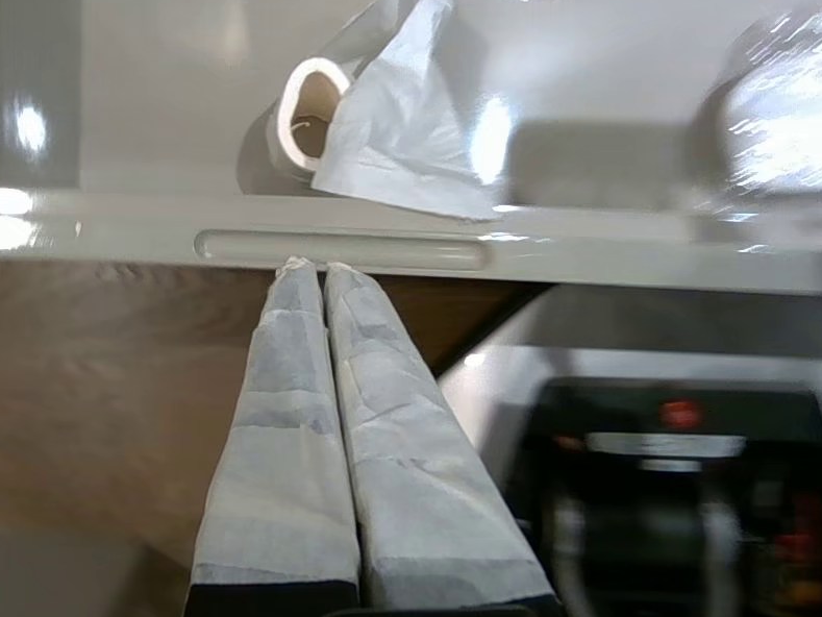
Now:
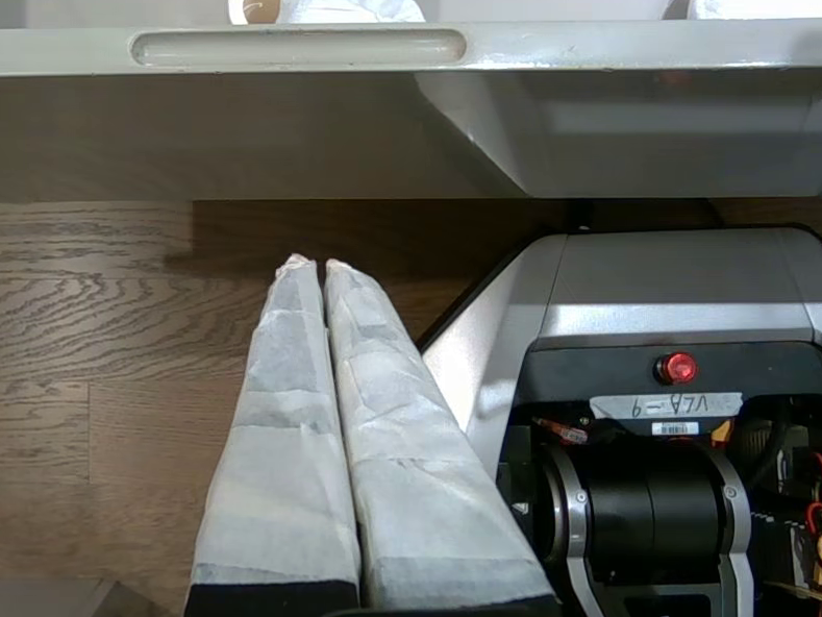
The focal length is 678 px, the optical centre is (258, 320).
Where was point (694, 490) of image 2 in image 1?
[683, 516]
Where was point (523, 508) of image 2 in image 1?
[525, 522]
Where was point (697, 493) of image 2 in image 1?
[686, 519]
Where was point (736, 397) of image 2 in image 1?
[735, 440]
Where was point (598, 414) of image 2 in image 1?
[600, 447]
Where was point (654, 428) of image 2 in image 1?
[652, 464]
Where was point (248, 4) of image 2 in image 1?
[296, 124]
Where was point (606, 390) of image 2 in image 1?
[610, 427]
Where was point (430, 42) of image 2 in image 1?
[458, 250]
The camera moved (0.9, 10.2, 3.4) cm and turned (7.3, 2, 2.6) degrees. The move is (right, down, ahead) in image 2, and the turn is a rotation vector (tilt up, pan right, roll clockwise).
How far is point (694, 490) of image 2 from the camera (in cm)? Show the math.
Same point in image 1: (683, 516)
Lens distortion: small
Corrected for the turn = (683, 516) rotated by (-7.3, -2, -2.6) degrees = (679, 588)
Shift in y = 588 - 490 = 98 px
Pixels from centre = 588 - 320 = 268 px
Depth = (focal length * move down - pixels from centre * move ahead) / shift = (678 * 10.2 - 268 * 3.4) / 98 = (6915.6 - 911.2) / 98 = 6004.4 / 98 = 61.3 cm
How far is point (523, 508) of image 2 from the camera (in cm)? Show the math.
Same point in image 1: (525, 522)
Lens distortion: small
Corrected for the turn = (525, 522) rotated by (-7.3, -2, -2.6) degrees = (521, 604)
Shift in y = 604 - 508 = 96 px
Pixels from centre = 604 - 320 = 284 px
Depth = (focal length * move down - pixels from centre * move ahead) / shift = (678 * 10.2 - 284 * 3.4) / 96 = (6915.6 - 965.6) / 96 = 5950 / 96 = 62.0 cm
